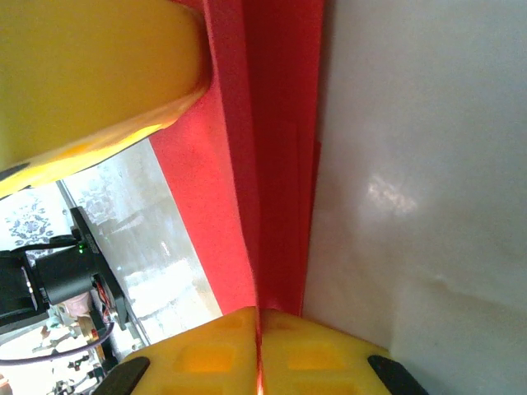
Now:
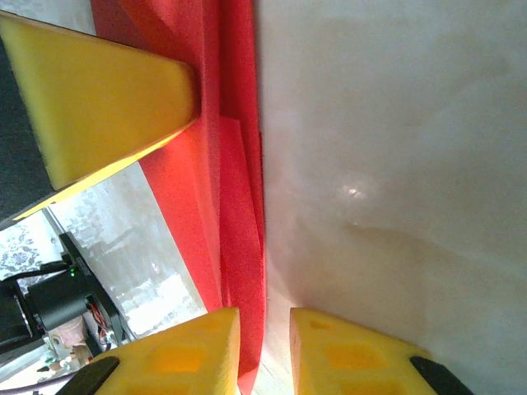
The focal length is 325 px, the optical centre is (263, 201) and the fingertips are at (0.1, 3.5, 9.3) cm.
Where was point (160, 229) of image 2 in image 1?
[171, 216]
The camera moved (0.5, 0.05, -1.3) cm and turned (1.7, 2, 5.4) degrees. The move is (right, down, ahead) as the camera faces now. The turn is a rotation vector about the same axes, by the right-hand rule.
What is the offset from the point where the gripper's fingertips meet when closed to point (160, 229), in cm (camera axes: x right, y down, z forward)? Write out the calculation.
Same point in image 1: (171, 216)
Lens distortion: small
Without the rotation = (171, 216) rotated by (-1.7, -2, -5.4) degrees = (161, 235)
Parallax in y = 235 - 229 = 6 px, too small to triangulate
Depth: about 16.1 cm
Right of the camera = (x - centre x) * depth / focal length = (160 - 263) * 16.1 / 325 = -5.1 cm
Down from the camera = (y - centre y) * depth / focal length = (229 - 201) * 16.1 / 325 = 1.4 cm
From the fingertips = (right, down, depth) - fingertips = (-5.1, 1.4, 16.1) - (0.1, 3.5, 9.3) = (-5.2, -2.1, 6.8) cm
Between the fingers? no
